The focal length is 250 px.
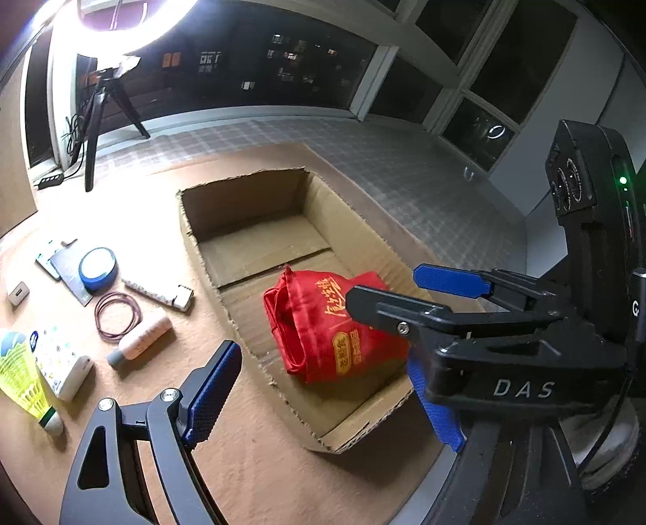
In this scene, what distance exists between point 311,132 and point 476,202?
1.979 feet

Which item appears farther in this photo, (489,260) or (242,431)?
(489,260)

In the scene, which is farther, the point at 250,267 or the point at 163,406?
the point at 250,267

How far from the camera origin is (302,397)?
0.658 ft

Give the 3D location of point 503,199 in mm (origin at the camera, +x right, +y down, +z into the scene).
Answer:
(973, -403, 1024)

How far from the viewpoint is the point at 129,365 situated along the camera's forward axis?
15.9 centimetres

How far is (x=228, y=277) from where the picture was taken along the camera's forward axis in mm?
246

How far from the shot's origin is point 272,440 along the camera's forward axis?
170 millimetres

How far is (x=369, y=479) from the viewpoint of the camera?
166 millimetres

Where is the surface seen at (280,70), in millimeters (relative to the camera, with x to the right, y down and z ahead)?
(-116, -554, 494)

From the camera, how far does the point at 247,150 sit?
1.377 ft

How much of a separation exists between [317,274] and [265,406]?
4.95 inches

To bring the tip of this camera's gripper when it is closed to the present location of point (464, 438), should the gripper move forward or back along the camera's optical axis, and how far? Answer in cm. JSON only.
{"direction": "back", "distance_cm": 7.9}

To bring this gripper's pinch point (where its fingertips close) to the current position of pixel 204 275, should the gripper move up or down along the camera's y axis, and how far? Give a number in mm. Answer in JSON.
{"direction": "up", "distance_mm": 34}

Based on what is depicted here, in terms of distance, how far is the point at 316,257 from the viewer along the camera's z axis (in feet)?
0.991

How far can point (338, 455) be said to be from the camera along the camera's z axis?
0.176 meters

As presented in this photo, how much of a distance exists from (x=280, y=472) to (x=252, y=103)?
2.451 feet

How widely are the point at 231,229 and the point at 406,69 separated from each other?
106.7 cm

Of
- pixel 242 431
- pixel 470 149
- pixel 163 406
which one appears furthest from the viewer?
pixel 470 149

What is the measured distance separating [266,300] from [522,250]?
0.891m

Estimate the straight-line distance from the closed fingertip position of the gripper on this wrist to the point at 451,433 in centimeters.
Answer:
8.5

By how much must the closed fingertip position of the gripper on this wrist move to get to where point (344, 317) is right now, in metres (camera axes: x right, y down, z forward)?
(0.018, 0.000, 0.066)

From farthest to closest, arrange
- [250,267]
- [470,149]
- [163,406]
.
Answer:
[470,149] > [250,267] > [163,406]

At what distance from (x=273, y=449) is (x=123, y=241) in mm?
278

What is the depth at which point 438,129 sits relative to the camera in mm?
1232

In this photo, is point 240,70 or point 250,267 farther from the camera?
point 240,70

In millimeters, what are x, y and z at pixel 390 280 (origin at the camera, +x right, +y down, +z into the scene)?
(72, 6, 256)
